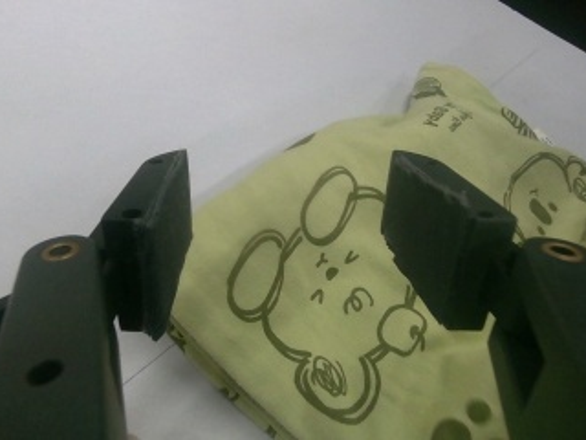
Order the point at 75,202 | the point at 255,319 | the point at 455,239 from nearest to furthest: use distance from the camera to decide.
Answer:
the point at 455,239
the point at 255,319
the point at 75,202

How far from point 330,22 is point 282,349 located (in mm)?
277

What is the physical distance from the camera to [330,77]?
283mm

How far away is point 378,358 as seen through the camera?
15.5cm

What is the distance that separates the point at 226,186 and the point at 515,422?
15.7 centimetres

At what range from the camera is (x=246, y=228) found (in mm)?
157

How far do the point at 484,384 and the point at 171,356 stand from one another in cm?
11.8

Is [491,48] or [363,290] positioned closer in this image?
[363,290]

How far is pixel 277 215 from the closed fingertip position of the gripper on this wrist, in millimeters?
55

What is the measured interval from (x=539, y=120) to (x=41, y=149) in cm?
35.1

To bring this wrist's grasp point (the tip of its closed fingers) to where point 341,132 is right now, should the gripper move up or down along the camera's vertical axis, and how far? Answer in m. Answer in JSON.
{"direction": "up", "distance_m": 0.036}

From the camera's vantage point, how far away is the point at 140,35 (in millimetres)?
248

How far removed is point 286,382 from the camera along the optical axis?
14.2 centimetres

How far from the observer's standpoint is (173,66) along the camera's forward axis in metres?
0.241

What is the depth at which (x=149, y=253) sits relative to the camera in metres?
0.076

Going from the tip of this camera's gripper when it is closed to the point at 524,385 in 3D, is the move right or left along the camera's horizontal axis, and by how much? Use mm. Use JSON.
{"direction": "right", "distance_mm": 43}

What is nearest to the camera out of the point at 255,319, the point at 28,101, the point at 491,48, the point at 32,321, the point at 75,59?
the point at 32,321

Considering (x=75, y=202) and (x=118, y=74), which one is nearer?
(x=75, y=202)

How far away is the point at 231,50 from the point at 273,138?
8.3cm

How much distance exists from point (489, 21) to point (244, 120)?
12.66 inches

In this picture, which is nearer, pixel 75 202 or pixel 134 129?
pixel 75 202

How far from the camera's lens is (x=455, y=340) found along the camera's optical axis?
0.537ft

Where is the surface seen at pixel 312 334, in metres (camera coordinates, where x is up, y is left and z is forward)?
(-0.044, -0.007, 0.152)

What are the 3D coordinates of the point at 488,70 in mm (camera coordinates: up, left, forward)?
(128, -166, 352)

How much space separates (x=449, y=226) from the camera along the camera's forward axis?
0.287 ft

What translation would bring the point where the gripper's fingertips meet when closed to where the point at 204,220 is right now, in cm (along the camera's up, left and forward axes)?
(-0.5, 3.1, 4.7)

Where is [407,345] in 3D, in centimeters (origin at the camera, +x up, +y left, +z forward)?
(-4.9, -4.4, 15.9)
